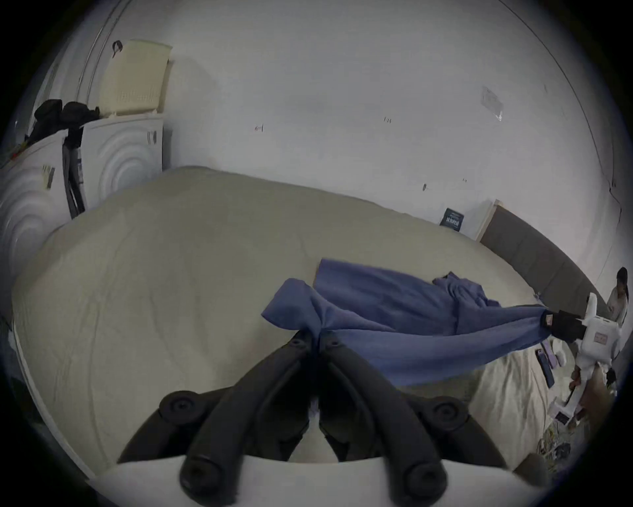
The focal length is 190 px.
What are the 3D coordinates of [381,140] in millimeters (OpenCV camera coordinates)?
(335, -592, 823)

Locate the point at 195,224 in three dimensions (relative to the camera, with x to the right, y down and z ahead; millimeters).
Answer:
(-287, -72, 383)

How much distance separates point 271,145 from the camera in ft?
2.832

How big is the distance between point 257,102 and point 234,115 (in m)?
0.144

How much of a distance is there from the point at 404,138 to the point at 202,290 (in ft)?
3.539

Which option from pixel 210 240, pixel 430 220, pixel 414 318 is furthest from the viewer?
pixel 430 220

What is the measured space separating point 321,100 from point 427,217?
90.9 centimetres

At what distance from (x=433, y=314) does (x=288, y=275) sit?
10.81 inches

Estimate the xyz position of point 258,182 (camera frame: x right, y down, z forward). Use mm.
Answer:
(-276, -344, 824)

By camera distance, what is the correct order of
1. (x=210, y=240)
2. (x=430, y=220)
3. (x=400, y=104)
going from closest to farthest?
(x=210, y=240), (x=400, y=104), (x=430, y=220)

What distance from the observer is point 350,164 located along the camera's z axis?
0.904m

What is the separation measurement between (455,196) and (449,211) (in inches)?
4.06

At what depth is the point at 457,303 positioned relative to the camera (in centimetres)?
31.7

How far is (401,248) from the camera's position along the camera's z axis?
1.777 feet

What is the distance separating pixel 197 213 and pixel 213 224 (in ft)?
0.272

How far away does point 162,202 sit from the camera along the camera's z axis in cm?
43.8

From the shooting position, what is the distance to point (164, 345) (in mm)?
159

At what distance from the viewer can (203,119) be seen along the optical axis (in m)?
0.762

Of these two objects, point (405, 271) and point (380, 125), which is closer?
point (405, 271)

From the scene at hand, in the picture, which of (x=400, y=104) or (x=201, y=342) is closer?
(x=201, y=342)

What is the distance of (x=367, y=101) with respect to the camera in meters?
0.716

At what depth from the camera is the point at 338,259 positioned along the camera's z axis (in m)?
0.400

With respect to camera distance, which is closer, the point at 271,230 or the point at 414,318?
the point at 414,318
